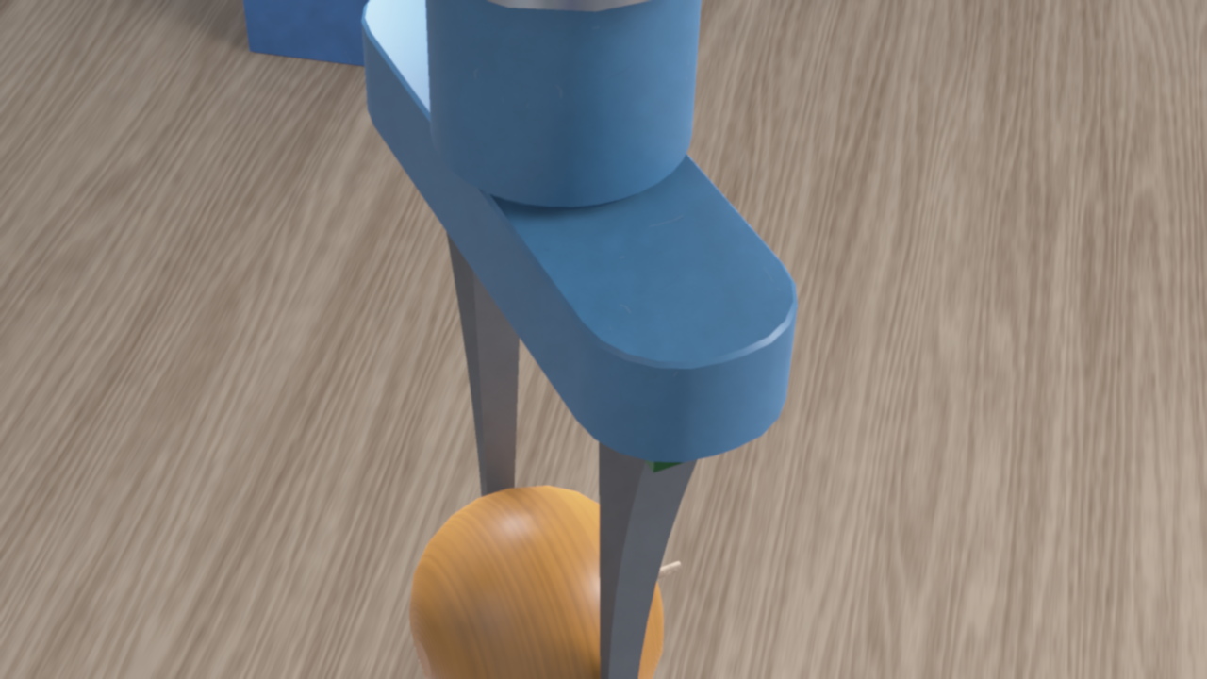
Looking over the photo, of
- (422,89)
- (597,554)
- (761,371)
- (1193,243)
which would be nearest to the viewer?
(761,371)

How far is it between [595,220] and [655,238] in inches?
0.49

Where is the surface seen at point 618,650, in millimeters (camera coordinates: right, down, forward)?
(3, 70, 441)

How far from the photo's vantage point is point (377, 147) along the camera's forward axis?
2.047 m

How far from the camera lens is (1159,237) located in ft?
6.383

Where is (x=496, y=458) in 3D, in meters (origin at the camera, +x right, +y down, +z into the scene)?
(-0.027, 0.030, 0.490)

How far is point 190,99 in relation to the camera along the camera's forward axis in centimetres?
211.0

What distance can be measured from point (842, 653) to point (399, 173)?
74.6 centimetres

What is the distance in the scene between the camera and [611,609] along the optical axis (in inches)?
16.88

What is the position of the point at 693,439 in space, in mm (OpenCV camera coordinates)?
(16, 18, 353)

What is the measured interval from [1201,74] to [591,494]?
36.98 inches

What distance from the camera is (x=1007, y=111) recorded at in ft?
6.916

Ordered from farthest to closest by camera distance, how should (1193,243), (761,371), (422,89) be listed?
(1193,243) → (422,89) → (761,371)

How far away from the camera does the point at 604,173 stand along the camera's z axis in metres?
0.364

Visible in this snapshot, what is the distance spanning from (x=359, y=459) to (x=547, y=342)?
135.1 centimetres

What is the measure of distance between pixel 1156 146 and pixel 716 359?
182.2 centimetres

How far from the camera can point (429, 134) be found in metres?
0.396

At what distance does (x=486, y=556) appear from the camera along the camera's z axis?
0.458 meters

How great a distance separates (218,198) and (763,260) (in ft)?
5.495

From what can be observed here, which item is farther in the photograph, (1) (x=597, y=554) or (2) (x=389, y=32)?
(1) (x=597, y=554)

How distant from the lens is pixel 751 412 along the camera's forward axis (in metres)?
0.355

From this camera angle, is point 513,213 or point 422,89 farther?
point 422,89

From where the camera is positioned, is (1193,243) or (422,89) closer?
(422,89)
